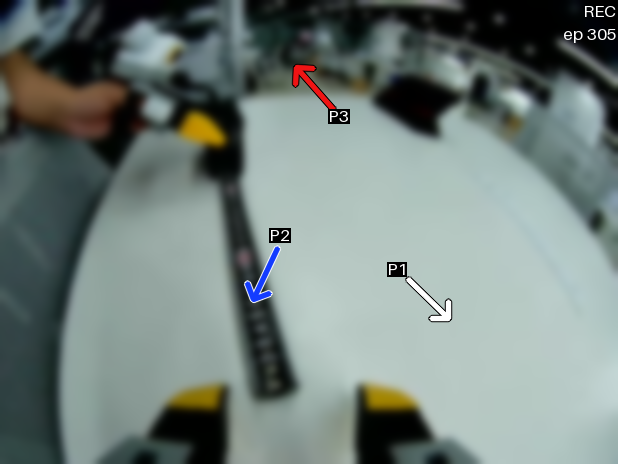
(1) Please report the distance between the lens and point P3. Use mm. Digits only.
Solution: 4360
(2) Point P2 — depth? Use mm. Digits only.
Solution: 156
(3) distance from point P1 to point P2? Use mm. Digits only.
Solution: 152
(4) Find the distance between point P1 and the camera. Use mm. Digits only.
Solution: 167
